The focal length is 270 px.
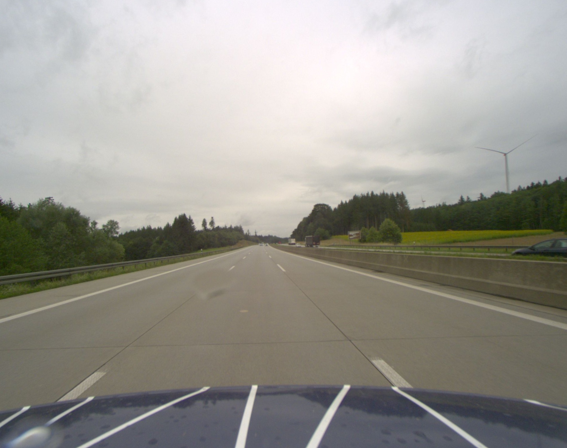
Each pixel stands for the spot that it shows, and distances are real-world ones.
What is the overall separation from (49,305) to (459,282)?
13178mm

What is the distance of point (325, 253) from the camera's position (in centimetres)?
2735

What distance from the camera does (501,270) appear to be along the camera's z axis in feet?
26.0

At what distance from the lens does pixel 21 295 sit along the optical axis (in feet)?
29.8

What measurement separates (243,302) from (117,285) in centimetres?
772

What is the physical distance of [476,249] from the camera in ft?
111

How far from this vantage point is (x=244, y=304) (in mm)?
7556

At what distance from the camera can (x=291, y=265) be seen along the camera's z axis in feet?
68.9

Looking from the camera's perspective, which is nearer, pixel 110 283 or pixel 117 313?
pixel 117 313

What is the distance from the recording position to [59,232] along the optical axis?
37.5m

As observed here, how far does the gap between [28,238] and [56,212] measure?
1356 centimetres

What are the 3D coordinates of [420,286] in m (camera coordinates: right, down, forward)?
(4.91, 2.31, 10.39)

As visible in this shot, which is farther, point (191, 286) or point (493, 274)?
point (191, 286)

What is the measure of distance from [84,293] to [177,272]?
25.9 feet

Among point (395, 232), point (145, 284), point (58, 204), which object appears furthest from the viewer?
point (395, 232)

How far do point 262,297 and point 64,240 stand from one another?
4236 cm

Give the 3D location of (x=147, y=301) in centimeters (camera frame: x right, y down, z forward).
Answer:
(-438, 248, 811)

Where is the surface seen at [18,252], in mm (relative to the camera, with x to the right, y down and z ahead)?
(-29447, 3139, 27076)

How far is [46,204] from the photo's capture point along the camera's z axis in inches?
1585

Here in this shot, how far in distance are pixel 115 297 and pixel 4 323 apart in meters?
3.28

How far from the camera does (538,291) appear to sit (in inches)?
270

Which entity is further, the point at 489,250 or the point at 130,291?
the point at 489,250

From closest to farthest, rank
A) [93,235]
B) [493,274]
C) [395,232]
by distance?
1. [493,274]
2. [93,235]
3. [395,232]
